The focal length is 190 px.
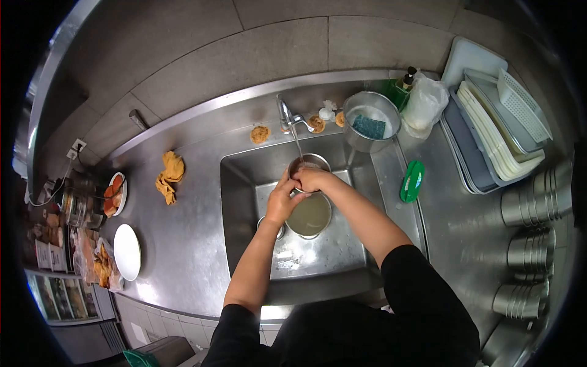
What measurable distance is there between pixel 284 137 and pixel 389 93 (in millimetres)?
403

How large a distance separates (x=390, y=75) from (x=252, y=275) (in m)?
0.690

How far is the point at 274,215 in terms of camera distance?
0.470 m

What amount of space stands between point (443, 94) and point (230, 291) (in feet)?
2.624

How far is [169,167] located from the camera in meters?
0.591

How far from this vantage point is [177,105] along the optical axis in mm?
479

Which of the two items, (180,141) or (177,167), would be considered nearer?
(177,167)

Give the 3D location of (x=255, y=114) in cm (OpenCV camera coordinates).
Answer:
(-16.2, -25.3, 62.1)

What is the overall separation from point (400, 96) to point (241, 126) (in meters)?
0.583

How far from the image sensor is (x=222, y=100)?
0.499m

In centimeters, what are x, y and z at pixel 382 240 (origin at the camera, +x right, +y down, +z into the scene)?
(16.6, 11.3, 34.7)

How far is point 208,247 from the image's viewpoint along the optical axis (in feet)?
1.782

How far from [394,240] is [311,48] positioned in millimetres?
508

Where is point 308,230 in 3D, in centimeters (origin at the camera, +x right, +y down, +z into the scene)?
(8.1, 44.6, 185.0)

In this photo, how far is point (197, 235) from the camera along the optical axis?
0.555 m

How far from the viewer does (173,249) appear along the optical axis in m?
0.556

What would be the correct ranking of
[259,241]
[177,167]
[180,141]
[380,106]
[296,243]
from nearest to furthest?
[259,241] < [380,106] < [177,167] < [180,141] < [296,243]

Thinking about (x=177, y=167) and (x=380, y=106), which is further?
(x=177, y=167)

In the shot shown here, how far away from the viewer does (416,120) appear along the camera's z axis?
499 millimetres

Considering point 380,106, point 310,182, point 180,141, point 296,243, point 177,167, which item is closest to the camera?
point 310,182

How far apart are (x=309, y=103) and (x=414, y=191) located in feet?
1.508

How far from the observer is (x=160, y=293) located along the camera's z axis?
507mm

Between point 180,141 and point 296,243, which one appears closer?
point 180,141
